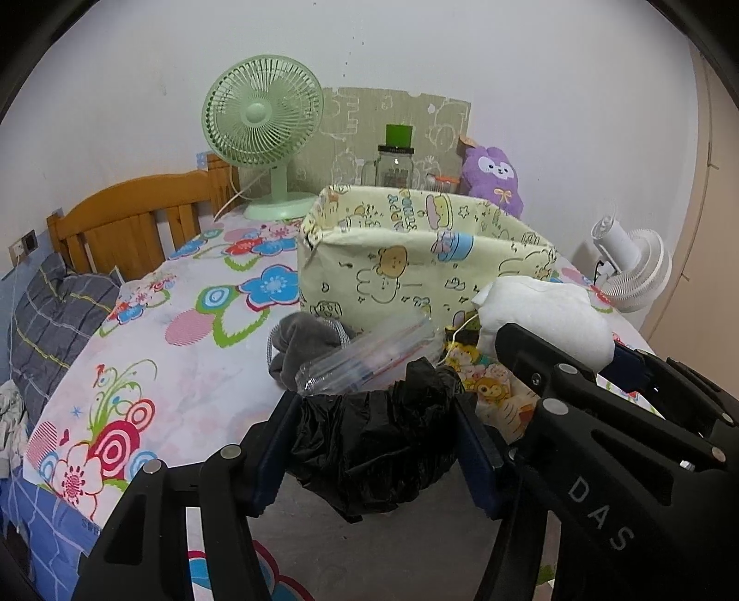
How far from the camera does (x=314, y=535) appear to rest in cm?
11.4

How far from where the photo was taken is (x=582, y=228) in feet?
2.22

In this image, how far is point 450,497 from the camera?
0.13 metres

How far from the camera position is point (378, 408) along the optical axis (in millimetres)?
94

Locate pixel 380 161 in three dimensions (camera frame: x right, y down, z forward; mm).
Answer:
(15, -310, 482)

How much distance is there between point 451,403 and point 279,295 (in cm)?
23.3

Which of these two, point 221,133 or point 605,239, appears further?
point 605,239

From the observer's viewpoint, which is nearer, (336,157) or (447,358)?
(447,358)

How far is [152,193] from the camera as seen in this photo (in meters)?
0.54

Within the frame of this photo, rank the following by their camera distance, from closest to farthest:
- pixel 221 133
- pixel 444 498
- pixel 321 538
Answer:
pixel 321 538 → pixel 444 498 → pixel 221 133

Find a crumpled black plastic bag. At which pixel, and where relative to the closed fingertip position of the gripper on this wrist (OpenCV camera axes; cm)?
[379,435], offset (0.2, 0.2, -4.3)

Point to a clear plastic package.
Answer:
(370,358)

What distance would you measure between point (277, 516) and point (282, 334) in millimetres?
108

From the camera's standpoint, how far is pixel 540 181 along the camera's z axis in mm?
605

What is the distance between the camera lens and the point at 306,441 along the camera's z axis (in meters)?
0.09

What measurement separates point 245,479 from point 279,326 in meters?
0.12

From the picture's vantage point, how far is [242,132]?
1.145 ft

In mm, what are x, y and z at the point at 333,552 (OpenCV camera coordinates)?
(-20, 114, 107)

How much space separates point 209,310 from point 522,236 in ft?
1.02
